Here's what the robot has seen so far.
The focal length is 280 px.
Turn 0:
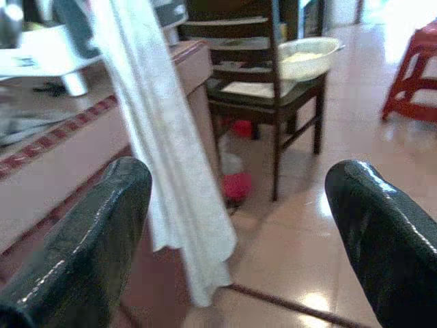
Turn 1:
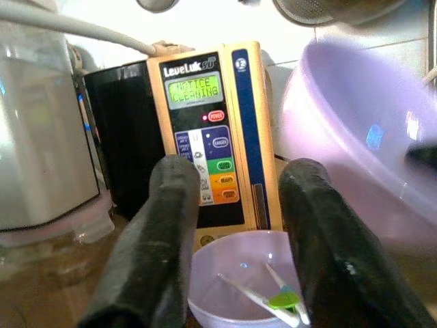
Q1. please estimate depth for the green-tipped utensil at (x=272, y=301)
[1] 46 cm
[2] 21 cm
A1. [2] 21 cm

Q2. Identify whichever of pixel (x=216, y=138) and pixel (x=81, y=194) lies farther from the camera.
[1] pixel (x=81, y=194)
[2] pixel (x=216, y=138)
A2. [2] pixel (x=216, y=138)

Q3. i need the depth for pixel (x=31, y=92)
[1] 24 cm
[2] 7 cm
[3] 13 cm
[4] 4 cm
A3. [1] 24 cm

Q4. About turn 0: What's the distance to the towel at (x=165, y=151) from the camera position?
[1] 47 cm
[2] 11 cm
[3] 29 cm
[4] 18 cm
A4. [1] 47 cm

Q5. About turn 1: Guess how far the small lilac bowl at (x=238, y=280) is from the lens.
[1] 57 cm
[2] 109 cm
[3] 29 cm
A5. [3] 29 cm

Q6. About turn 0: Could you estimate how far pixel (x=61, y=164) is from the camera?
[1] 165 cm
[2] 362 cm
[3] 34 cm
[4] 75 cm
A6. [3] 34 cm

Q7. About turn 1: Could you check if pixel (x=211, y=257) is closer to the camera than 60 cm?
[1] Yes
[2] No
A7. [1] Yes

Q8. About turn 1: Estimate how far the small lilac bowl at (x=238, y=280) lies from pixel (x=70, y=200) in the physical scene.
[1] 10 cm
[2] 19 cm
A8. [2] 19 cm

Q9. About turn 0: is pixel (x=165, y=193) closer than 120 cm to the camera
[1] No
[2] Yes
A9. [2] Yes

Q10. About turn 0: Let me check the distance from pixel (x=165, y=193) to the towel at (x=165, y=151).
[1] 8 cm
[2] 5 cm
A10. [1] 8 cm

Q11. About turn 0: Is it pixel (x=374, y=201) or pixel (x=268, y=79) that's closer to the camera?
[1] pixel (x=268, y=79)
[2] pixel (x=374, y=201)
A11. [2] pixel (x=374, y=201)

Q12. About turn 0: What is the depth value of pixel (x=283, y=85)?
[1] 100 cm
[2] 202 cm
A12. [1] 100 cm

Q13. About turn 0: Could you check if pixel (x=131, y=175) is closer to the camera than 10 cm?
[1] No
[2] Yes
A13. [2] Yes

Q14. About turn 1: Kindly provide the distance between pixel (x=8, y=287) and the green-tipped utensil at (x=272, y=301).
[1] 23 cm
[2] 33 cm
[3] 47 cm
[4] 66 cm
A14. [1] 23 cm

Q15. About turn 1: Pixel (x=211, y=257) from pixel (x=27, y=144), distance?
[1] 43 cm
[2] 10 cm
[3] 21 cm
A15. [3] 21 cm

